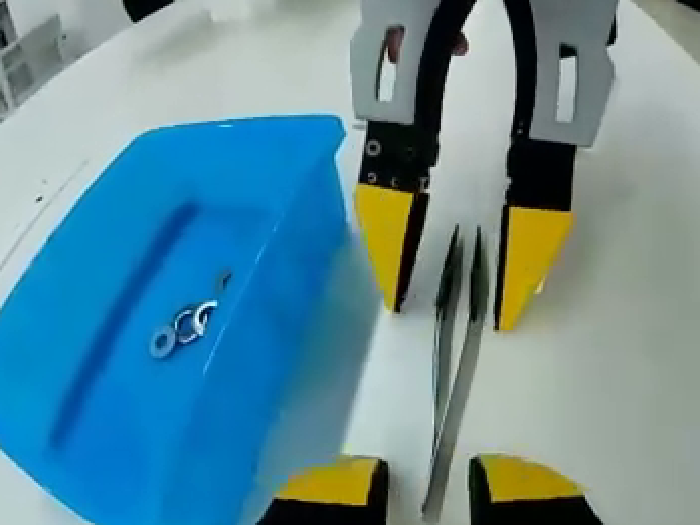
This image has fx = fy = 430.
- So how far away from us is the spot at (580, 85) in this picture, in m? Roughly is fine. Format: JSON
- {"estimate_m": 0.11}
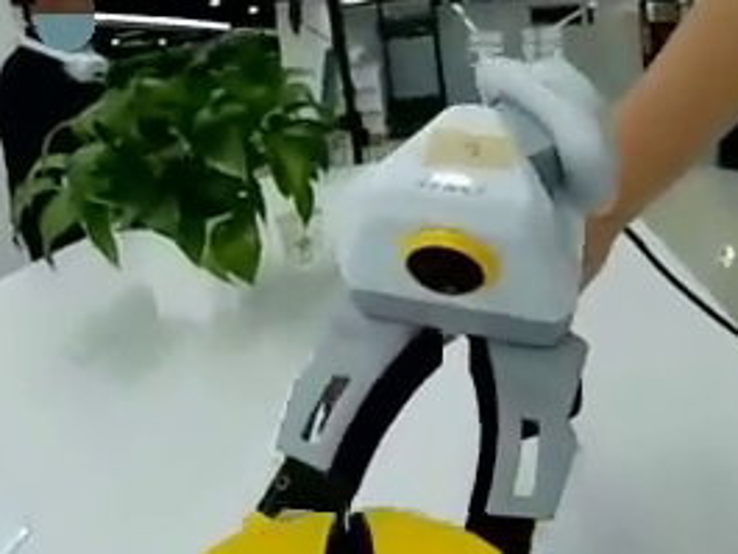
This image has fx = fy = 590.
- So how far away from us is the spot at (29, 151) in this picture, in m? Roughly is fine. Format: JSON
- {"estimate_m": 1.20}
